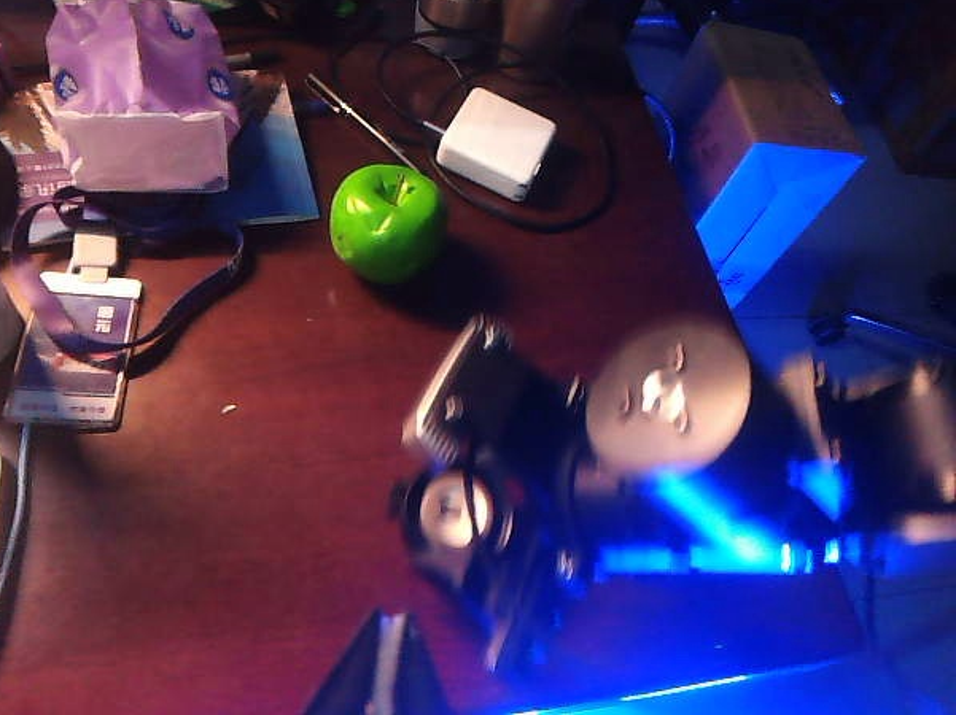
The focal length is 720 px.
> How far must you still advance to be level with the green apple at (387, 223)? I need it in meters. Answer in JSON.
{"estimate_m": 0.38}
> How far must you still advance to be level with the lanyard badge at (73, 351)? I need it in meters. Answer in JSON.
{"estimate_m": 0.31}
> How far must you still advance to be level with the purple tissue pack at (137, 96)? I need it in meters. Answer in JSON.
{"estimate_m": 0.39}
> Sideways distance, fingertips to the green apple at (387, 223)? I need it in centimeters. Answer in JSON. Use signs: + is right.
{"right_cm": -4}
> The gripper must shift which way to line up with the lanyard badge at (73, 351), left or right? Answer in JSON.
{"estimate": "left"}
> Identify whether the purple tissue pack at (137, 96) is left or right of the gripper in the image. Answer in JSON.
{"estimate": "left"}
